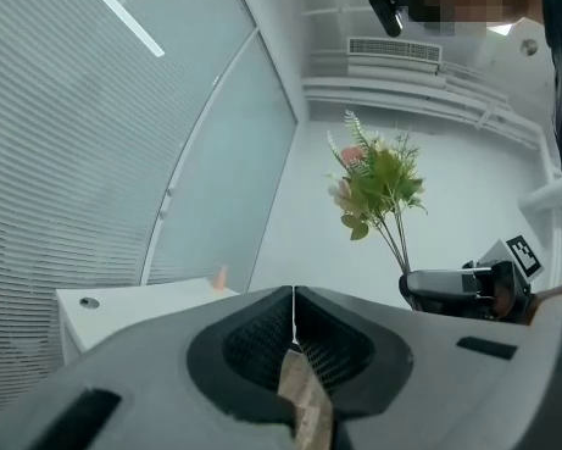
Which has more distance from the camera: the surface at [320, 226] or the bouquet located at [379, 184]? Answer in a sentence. Of the bouquet located at [379, 184] and the surface at [320, 226], the one farther from the camera is the surface at [320, 226].
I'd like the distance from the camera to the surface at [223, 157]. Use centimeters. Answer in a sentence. From the lens, the surface at [223, 157] is about 102.7 centimeters away.
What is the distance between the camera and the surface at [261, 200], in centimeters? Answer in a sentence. From the lens, the surface at [261, 200] is about 158.2 centimeters away.
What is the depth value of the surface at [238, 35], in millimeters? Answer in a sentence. The surface at [238, 35] lies at roughly 735 millimeters from the camera.
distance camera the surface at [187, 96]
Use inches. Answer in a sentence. Measured from the camera, the surface at [187, 96] is 26.5 inches away.
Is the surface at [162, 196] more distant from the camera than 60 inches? Nope
